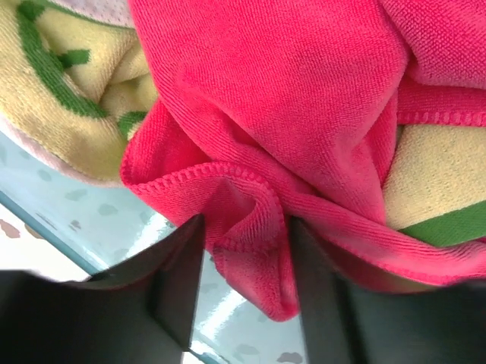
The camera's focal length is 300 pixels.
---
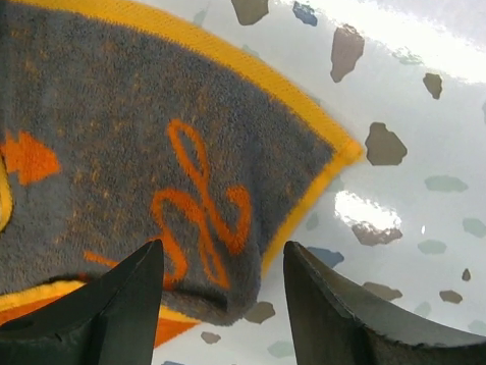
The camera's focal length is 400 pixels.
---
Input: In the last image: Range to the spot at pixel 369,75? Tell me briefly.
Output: Looks like 157 mm.
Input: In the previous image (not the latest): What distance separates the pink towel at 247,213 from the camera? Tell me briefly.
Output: Depth: 136 mm.
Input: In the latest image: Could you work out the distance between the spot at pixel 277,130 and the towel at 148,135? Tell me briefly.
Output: Looks like 54 mm.
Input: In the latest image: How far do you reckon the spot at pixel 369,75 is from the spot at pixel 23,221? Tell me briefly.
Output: About 166 mm, straight-line.
